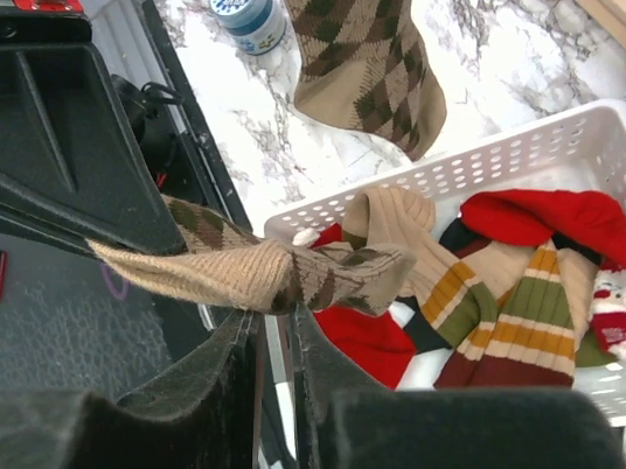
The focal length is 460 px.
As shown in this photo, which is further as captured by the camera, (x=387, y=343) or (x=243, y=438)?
(x=387, y=343)

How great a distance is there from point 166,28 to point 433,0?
0.359 meters

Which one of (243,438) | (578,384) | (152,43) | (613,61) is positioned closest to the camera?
(243,438)

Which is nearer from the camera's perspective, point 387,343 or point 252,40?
point 387,343

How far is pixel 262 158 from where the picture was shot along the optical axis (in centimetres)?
52.0

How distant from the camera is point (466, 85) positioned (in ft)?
1.492

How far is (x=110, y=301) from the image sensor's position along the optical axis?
0.547 m

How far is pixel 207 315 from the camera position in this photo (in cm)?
49.4

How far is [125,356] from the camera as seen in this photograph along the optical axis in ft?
1.707

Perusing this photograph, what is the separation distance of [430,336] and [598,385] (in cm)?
12.8

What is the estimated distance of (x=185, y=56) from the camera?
23.72 inches

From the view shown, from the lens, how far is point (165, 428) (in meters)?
0.043

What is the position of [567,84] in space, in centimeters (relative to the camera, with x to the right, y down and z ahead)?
(22.7, -13.4, 42.1)

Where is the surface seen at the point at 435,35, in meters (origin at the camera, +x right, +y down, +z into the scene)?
(0.125, -0.204, 0.480)

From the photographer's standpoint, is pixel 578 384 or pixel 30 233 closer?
pixel 30 233

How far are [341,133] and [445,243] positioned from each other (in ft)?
0.546

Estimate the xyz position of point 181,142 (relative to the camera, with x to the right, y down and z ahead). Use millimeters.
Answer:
(-163, -113, 564)

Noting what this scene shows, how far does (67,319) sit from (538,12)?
62.8 centimetres

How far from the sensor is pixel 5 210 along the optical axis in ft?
0.436

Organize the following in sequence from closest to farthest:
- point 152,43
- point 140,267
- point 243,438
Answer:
point 243,438 → point 140,267 → point 152,43

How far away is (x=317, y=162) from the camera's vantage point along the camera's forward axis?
1.620 feet

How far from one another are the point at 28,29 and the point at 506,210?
348 mm

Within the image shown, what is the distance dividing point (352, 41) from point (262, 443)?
1.220ft
